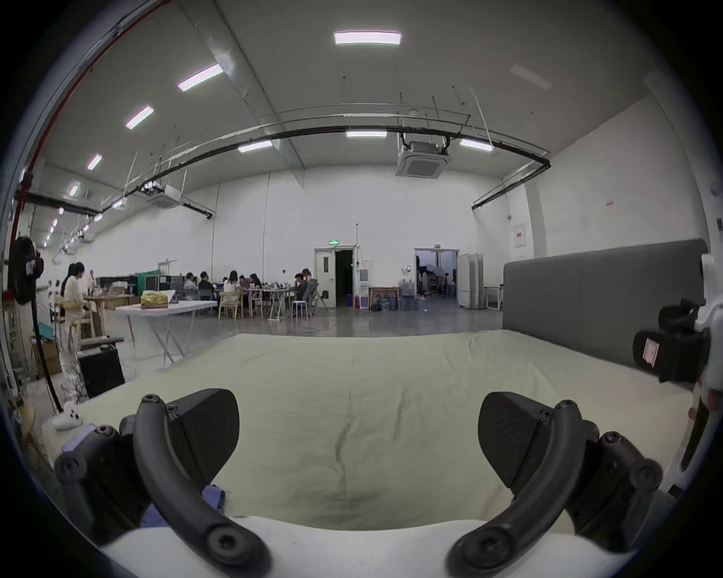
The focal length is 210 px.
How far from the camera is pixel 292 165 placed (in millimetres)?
5995

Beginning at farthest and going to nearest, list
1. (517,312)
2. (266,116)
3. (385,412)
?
(266,116), (517,312), (385,412)

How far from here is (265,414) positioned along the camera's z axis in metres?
0.475

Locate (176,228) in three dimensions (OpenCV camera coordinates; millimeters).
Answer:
(-8519, -2812, 7159)

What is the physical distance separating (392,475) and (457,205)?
8671mm

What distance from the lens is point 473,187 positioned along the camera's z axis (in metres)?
7.232

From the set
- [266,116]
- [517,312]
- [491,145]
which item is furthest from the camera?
[266,116]

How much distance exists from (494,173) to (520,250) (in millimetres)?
3329

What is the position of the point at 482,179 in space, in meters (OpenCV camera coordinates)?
(5.005, -4.590, 7.181)

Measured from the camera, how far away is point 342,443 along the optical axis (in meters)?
0.388

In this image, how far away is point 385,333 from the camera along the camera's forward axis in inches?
149.32

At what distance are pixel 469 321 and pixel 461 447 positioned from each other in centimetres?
480.5

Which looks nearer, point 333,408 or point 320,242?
point 333,408

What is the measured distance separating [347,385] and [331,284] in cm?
686.4

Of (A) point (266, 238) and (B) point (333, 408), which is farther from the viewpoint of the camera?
(A) point (266, 238)

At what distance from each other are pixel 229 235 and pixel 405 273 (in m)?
6.958

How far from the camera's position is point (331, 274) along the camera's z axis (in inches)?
292.92

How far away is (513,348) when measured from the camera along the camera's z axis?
91.9 centimetres

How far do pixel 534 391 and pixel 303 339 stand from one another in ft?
3.987

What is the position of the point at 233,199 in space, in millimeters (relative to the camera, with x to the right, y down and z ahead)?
(-5220, -3687, 7213)

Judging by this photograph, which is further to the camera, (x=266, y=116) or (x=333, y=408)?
(x=266, y=116)

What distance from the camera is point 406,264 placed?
7407 mm

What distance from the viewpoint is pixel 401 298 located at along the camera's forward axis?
22.250 ft
